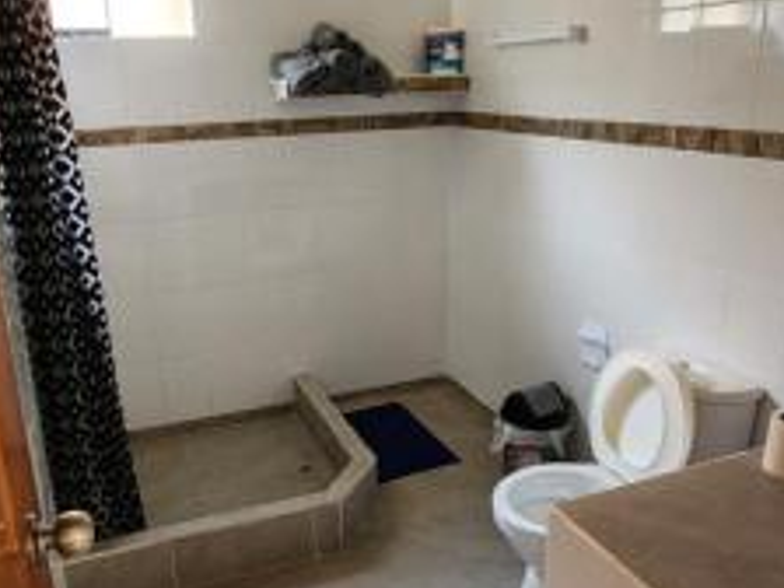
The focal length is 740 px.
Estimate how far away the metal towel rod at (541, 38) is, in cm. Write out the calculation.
Edge pixels: (492, 42), (589, 33)
Real span: about 32.5 cm
Apparent span = sqrt((589 - 492)^2 + (42 - 33)^2) = 97 px
Depth = focal length * real span / apparent span = 740 * 32.5 / 97 = 247.9 cm
